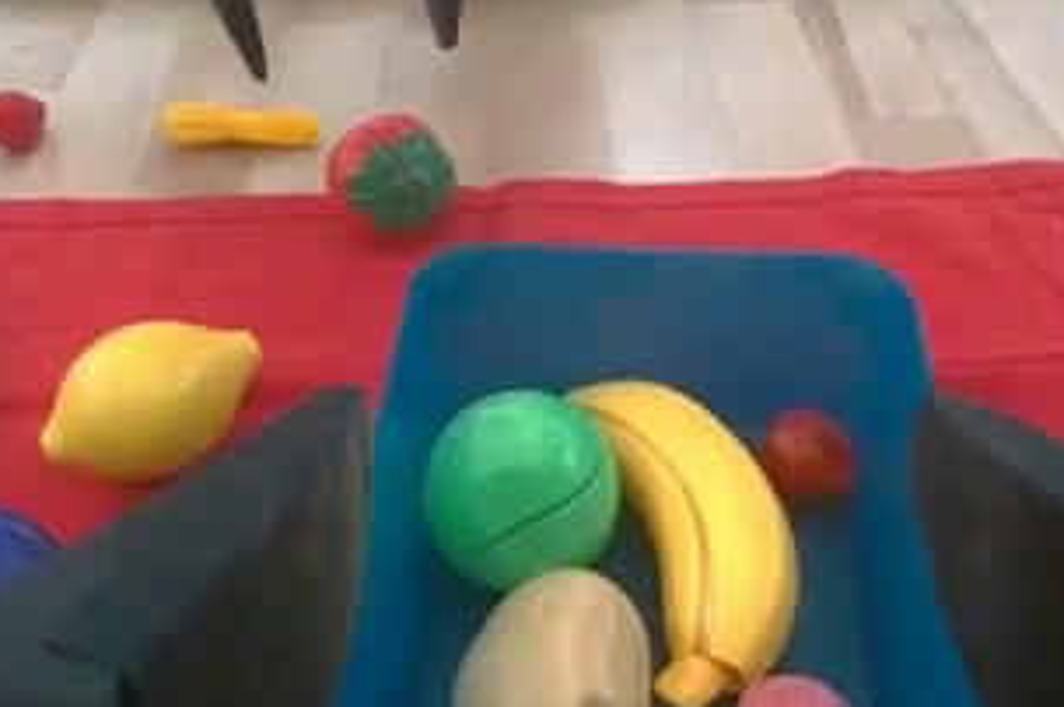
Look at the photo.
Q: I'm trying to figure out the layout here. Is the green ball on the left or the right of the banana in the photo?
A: left
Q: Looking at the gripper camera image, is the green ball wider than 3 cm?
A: yes
